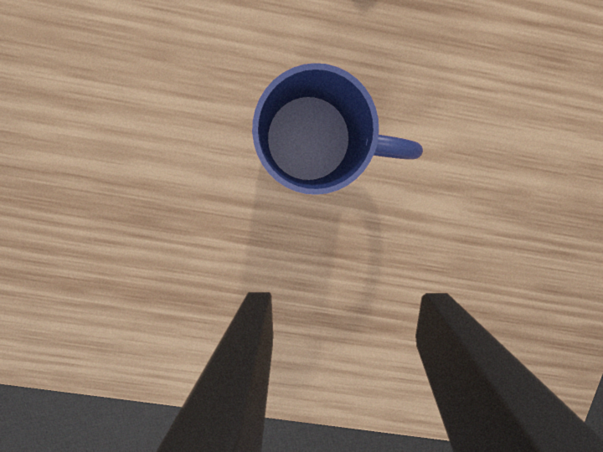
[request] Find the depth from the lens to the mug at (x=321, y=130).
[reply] around 25.5 cm
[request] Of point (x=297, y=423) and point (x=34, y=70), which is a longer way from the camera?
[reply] point (x=297, y=423)
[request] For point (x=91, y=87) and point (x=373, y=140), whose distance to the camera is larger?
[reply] point (x=91, y=87)
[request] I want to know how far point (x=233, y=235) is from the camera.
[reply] around 27.3 cm
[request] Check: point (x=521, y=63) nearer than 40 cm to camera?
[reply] yes
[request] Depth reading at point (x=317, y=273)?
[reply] around 28.1 cm
